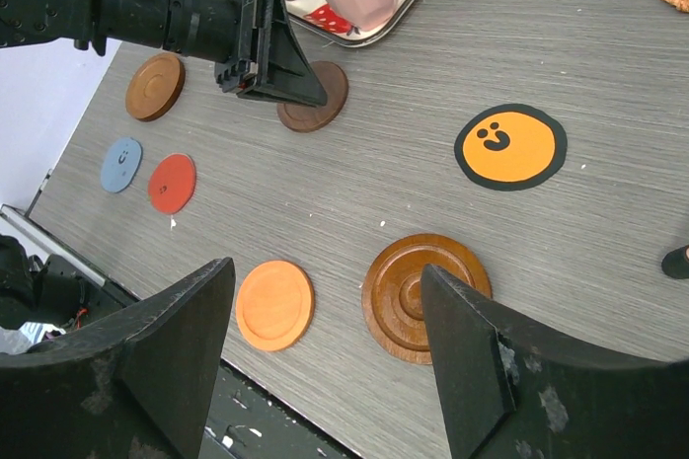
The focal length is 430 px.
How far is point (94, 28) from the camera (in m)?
0.324
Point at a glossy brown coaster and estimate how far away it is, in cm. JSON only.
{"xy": [392, 305], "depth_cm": 36.9}
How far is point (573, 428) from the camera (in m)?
0.057
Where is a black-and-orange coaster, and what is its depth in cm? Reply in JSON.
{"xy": [511, 143], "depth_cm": 37.0}
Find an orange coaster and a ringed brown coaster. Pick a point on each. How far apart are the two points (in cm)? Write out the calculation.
Orange coaster: pixel (275, 296), depth ≈ 42.7 cm
Ringed brown coaster: pixel (156, 83), depth ≈ 62.6 cm
Difference across the image ≈ 34.6 cm
Depth difference = 62.6 − 42.7 = 19.9 cm
Total distance = √(difference across the image² + depth difference²) = √(34.6² + 19.9²) = 39.9 cm
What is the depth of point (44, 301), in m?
0.503
